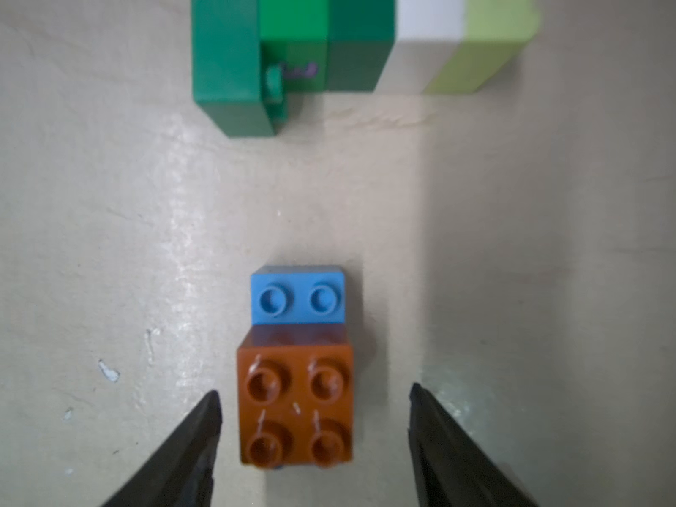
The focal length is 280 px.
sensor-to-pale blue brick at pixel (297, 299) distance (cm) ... 9.4
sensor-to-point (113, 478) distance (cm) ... 11.1
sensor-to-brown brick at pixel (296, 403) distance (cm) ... 7.7
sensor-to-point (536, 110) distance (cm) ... 11.9
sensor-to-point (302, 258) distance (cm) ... 11.3
